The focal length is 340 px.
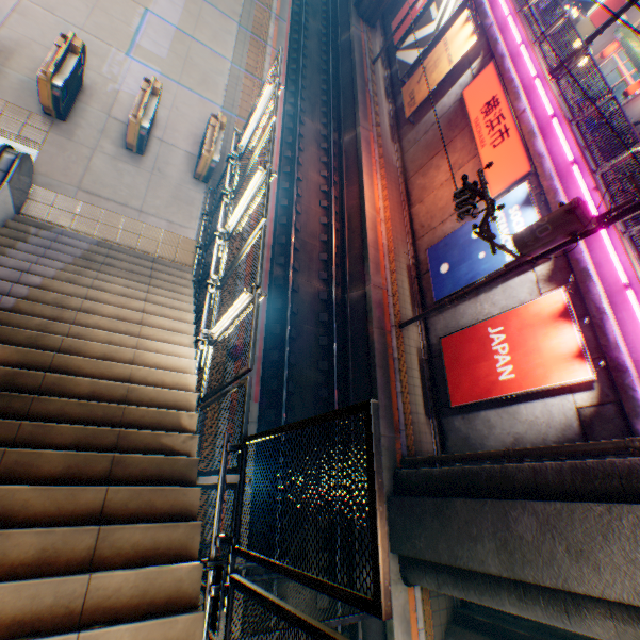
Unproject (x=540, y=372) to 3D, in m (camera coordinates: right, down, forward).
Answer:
(6.27, 1.49, 9.67)

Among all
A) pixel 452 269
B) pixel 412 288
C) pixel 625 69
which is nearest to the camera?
pixel 452 269

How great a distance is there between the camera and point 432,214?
16068 mm

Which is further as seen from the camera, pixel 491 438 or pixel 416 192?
pixel 416 192

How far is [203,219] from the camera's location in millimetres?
10806

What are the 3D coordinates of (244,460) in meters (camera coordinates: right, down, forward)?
(-0.87, 1.63, 3.90)

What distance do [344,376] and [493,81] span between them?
13965 mm

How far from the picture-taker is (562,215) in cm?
829

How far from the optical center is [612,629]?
236 inches

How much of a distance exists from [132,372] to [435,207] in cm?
1486

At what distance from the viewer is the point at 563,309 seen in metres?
9.56

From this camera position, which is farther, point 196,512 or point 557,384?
point 557,384

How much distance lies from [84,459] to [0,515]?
82cm

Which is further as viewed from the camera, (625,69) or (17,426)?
(625,69)

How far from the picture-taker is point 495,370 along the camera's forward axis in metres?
10.8

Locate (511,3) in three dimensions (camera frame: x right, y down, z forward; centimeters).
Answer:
(866, -1428, 1572)

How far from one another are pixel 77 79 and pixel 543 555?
1624 centimetres

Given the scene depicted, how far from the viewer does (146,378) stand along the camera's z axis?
5.47 meters

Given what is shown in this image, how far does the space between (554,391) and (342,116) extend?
58.6 ft

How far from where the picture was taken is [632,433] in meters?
8.16

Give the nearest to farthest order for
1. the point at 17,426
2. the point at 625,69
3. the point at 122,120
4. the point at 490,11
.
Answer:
1. the point at 17,426
2. the point at 122,120
3. the point at 490,11
4. the point at 625,69

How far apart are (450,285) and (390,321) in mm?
2677

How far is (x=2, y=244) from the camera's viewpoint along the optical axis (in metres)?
6.84
